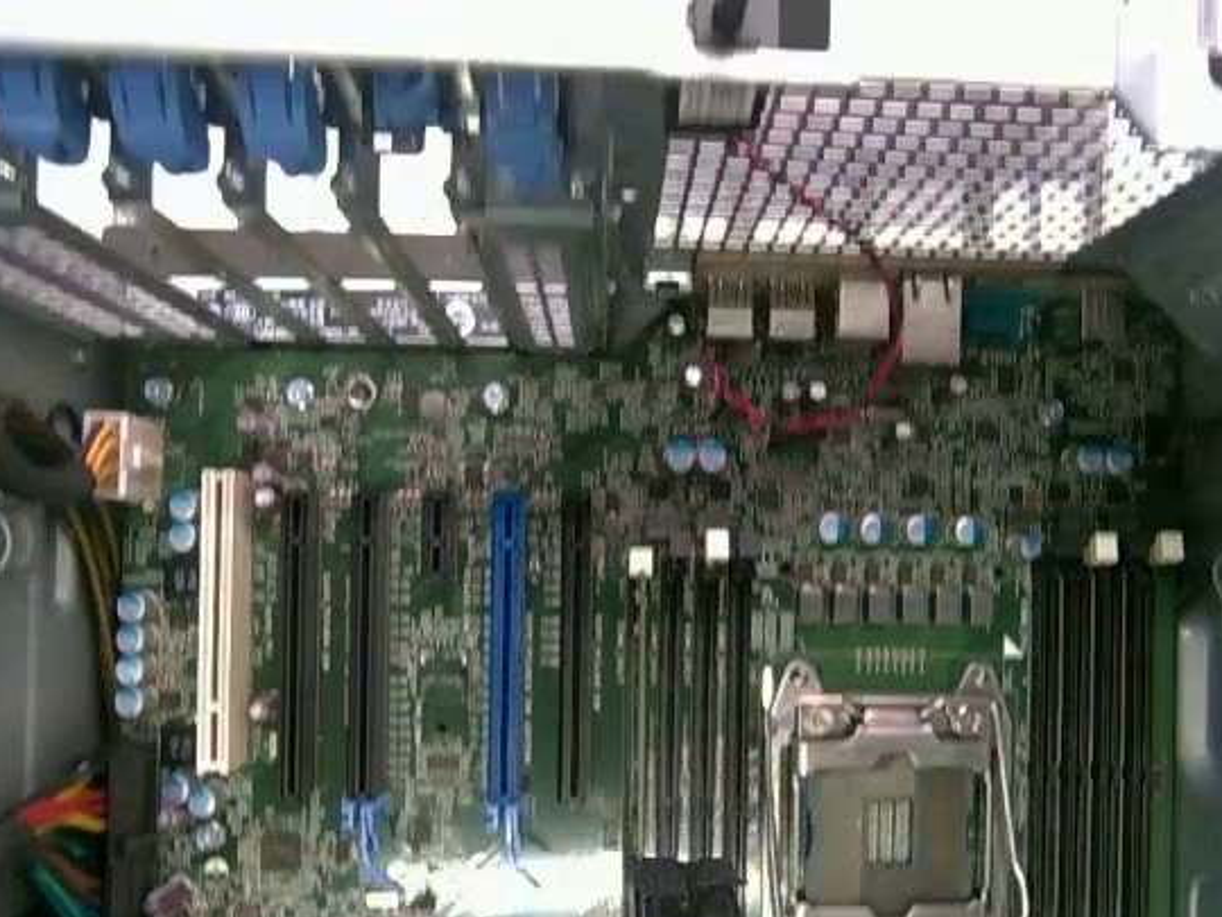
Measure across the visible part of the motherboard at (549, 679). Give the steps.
Real size: about 27.3 cm
Edges: (124, 717), (1032, 636)
Size in pixels = sqrt((1032 - 124)^2 + (717 - 636)^2) = 912 px
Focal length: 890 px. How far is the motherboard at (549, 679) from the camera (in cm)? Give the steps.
Distance = focal length * real size / size in pixels = 890 * 27.3 / 912 = 26.6 cm
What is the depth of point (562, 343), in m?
0.255
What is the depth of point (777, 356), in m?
0.272
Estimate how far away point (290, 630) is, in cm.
26.1
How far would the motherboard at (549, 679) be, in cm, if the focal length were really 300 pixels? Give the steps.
Distance = focal length * real size / size in pixels = 300 * 27.3 / 912 = 9.0 cm
